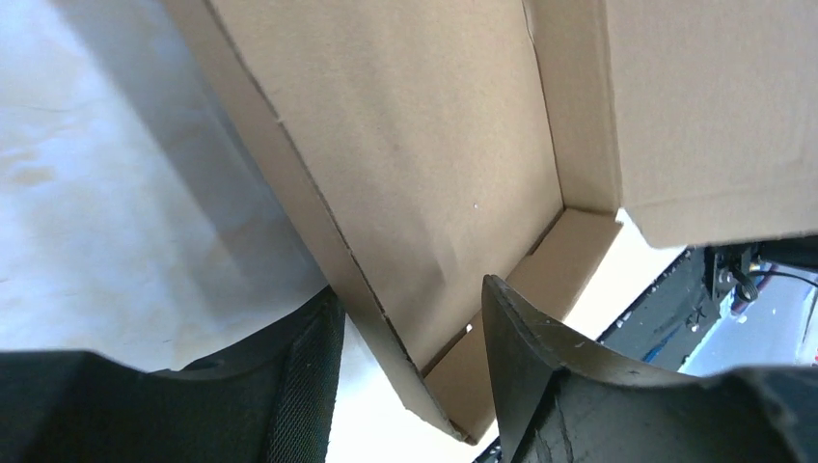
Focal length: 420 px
gripper pushed 9 centimeters where it points... still short of the plain brown cardboard box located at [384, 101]? Return a boolean.

false

Determine the left-right offset of the plain brown cardboard box from the fingertips. Measure in cm.

Around 1.0 centimeters left.

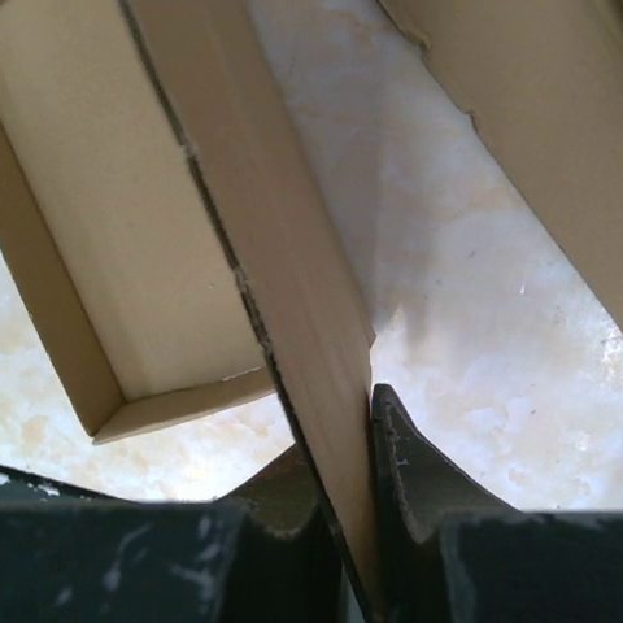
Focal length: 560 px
gripper pushed 20 centimeters where it points... still short of the plain brown cardboard box located at [107, 104]? Return a boolean.

false

Determine the left-right offset of the plain brown cardboard box located at [107, 104] from the fingertips. Measure in cm.

Around 11.6 centimeters left.

